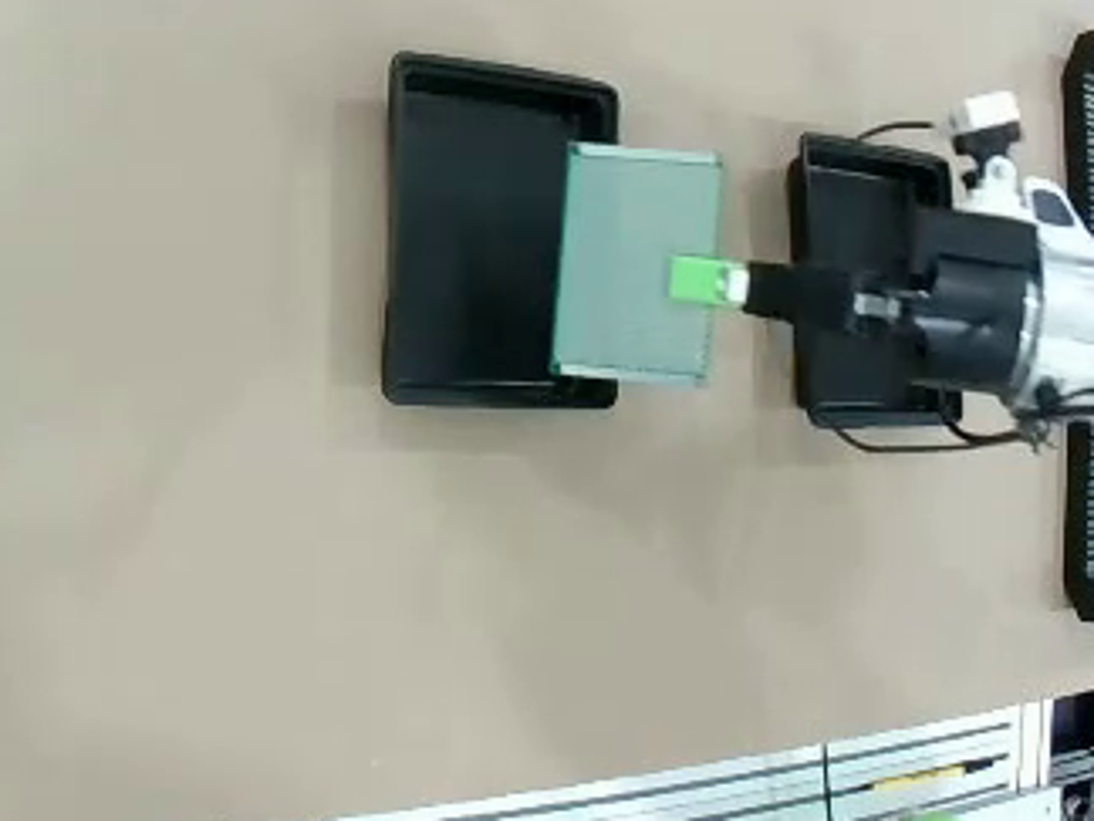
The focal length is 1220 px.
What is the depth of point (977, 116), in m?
0.561
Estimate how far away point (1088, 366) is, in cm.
55.4
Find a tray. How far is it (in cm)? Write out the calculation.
Position in the image: (481, 136)
Edges: (499, 65), (499, 407)
Span in the image = 407 - 65 = 342 px
Physical span ≈ 19.1 cm
Depth = focal length * physical span / span in the image = 1220 * 19.1 / 342 = 68.1 cm
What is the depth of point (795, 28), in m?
0.782
